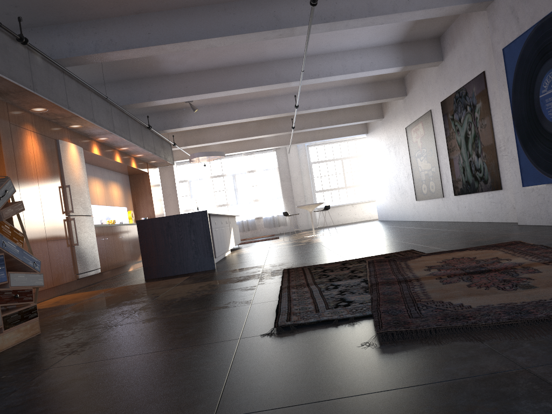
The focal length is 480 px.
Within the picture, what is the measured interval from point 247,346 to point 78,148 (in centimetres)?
707

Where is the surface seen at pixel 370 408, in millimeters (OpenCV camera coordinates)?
(240, 616, 1536)

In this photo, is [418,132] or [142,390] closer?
[142,390]

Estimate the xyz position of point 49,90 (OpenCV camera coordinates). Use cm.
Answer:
(-340, -175, 658)

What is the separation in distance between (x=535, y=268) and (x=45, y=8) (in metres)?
6.83

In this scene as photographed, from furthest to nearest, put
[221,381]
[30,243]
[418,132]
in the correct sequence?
[418,132] > [30,243] > [221,381]

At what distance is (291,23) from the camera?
7176mm

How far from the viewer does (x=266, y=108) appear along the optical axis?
13.0 m

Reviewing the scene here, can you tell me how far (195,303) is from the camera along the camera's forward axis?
4.36 meters

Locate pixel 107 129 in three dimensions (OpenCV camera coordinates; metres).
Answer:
(-3.45, -1.60, 8.70)

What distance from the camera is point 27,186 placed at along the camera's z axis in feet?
21.5

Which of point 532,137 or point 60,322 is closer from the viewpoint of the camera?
point 60,322

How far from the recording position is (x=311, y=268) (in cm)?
564

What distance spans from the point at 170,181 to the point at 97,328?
15.2 metres

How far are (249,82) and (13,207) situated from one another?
22.7 ft

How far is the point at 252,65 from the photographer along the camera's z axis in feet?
32.9

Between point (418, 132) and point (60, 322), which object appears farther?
point (418, 132)

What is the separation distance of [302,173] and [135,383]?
19.5m

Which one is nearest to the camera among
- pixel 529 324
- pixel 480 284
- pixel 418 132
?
pixel 529 324

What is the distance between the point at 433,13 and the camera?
7462 millimetres

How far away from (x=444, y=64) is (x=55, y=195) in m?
7.95

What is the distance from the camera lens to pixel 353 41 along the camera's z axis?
31.6 ft

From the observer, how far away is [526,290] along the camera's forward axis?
2.77 m
